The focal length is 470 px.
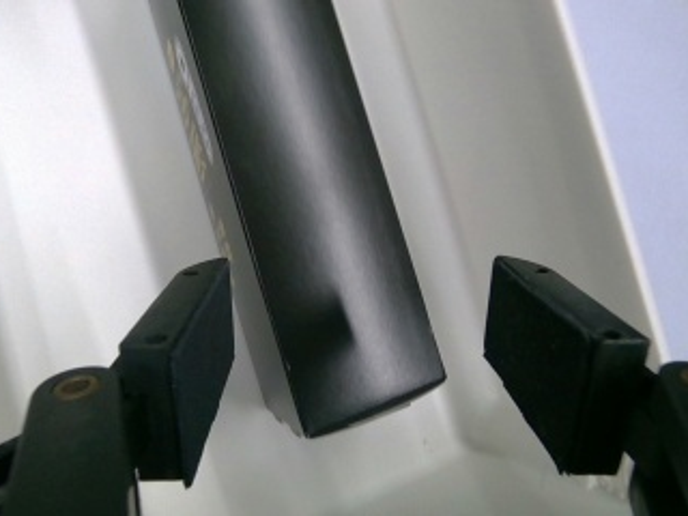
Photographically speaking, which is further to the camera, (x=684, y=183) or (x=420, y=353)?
(x=684, y=183)

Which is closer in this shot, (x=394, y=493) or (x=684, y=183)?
(x=394, y=493)

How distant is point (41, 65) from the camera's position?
16.6 cm

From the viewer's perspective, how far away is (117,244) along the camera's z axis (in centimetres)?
16.9

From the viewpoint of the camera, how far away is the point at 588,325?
2.83 inches

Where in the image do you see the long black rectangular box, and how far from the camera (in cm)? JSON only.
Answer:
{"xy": [319, 203], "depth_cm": 13.9}

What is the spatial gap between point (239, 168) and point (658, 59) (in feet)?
1.028

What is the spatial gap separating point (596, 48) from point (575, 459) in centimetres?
29.4

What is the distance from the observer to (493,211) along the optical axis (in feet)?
0.632

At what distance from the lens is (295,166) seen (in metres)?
0.138

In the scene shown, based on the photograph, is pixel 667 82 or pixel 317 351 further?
pixel 667 82

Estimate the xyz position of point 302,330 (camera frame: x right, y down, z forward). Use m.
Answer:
(-0.012, 0.020, 0.133)

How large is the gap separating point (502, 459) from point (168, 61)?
0.209m

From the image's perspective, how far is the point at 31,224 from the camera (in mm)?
159

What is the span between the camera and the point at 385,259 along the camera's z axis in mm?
145

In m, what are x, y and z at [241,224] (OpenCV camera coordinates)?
(-0.029, -0.009, 0.131)

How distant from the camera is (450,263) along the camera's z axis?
22.0 cm

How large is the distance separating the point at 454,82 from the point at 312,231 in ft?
0.338
